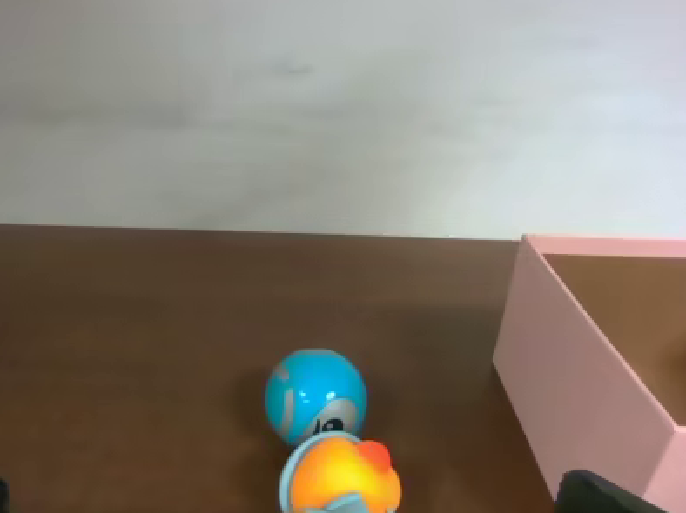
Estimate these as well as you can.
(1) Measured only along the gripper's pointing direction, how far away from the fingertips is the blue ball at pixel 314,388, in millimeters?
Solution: Ignoring sideways offset, the blue ball at pixel 314,388 is ahead of the fingertips along the gripper's pointing direction by 191 mm.
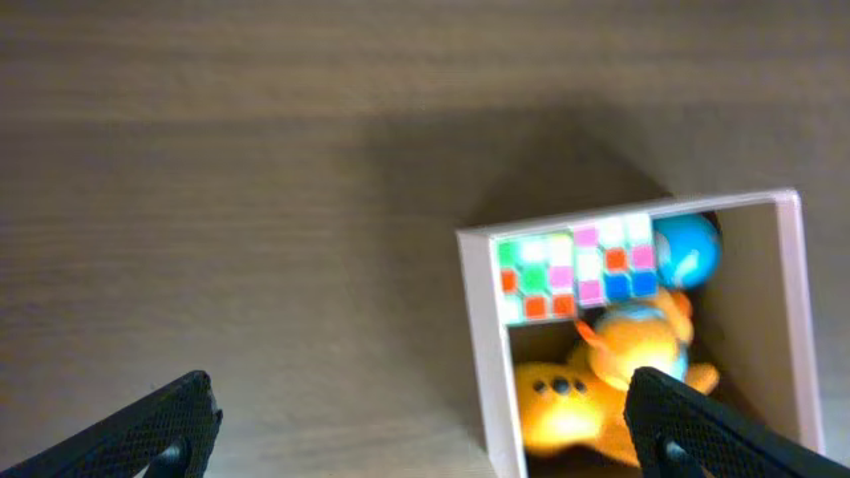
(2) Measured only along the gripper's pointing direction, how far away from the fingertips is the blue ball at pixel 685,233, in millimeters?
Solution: Ignoring sideways offset, the blue ball at pixel 685,233 is ahead of the fingertips along the gripper's pointing direction by 194 mm.
